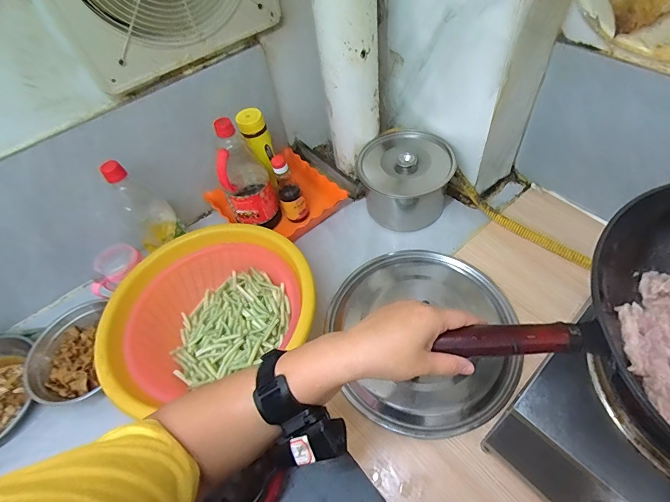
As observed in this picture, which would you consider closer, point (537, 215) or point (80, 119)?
point (80, 119)

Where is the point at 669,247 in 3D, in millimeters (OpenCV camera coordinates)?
(429, -5, 459)

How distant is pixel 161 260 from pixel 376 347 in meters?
0.518

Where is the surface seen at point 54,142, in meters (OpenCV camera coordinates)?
(-0.481, -0.188, 0.655)

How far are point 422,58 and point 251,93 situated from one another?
1.265 ft

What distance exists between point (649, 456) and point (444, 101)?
63.4 centimetres

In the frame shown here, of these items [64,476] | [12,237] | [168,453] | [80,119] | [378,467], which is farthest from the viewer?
[12,237]

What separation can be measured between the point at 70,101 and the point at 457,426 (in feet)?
2.653

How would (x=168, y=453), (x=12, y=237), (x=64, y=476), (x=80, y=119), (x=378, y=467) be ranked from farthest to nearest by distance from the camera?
(x=12, y=237), (x=80, y=119), (x=378, y=467), (x=168, y=453), (x=64, y=476)

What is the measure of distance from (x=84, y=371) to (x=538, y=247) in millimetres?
884

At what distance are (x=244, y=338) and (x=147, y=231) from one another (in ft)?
1.134

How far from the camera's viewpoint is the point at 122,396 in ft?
1.894

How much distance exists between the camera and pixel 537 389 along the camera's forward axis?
1.548 ft

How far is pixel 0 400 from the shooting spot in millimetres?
716

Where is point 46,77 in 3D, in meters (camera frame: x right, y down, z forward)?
(-0.436, -0.265, 0.575)

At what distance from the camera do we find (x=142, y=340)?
0.656 m

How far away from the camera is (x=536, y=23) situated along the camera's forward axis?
0.548 m

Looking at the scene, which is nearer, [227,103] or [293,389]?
[293,389]

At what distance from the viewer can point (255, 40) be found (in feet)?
2.461

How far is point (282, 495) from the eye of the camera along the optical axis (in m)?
1.319

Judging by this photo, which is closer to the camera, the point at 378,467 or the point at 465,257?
the point at 378,467

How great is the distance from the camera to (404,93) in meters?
0.805

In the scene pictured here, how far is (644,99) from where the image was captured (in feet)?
1.902
